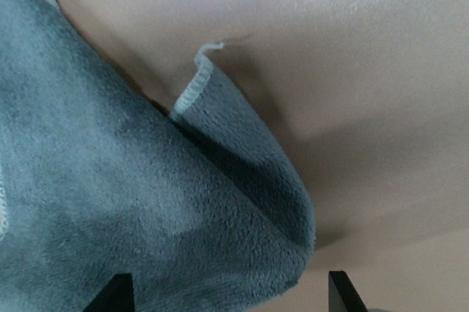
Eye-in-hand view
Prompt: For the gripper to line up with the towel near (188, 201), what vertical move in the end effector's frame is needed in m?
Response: 0.038 m up

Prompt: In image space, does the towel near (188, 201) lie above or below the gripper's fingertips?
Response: above

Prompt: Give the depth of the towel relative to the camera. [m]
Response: 0.159 m

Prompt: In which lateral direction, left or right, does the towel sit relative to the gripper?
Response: left

